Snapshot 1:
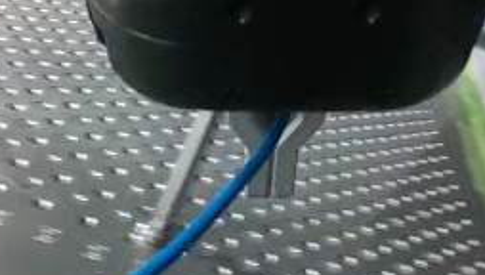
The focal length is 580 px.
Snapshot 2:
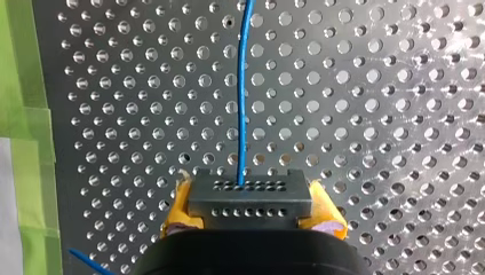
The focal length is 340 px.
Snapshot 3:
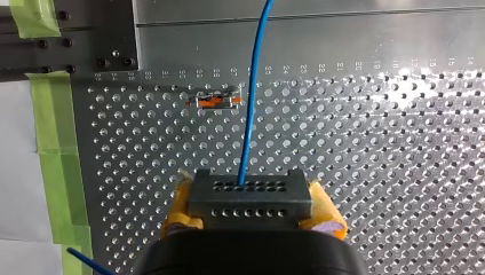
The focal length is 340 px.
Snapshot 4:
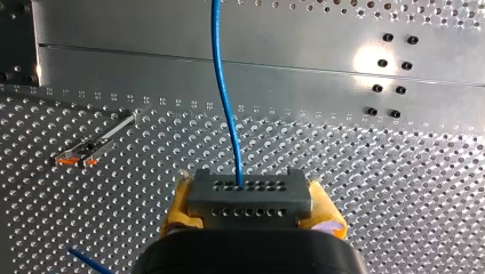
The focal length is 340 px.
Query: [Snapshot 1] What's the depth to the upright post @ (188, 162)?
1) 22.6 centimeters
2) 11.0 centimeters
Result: 1
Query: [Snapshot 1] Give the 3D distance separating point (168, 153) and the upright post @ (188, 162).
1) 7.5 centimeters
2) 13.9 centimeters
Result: 1
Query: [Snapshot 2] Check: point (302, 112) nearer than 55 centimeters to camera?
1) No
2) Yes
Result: 2
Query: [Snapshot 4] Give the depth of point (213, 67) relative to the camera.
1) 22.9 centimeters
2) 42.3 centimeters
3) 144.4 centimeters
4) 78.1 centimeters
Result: 2
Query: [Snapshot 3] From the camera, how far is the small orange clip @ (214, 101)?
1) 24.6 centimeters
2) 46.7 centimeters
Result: 1
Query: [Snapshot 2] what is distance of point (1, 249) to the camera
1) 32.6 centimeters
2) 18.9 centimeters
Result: 1
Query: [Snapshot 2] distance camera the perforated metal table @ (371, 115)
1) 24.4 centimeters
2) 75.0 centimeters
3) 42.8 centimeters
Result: 1
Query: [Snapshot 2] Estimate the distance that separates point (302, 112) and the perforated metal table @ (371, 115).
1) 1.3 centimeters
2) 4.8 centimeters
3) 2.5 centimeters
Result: 2
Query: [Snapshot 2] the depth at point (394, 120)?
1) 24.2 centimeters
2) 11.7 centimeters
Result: 1
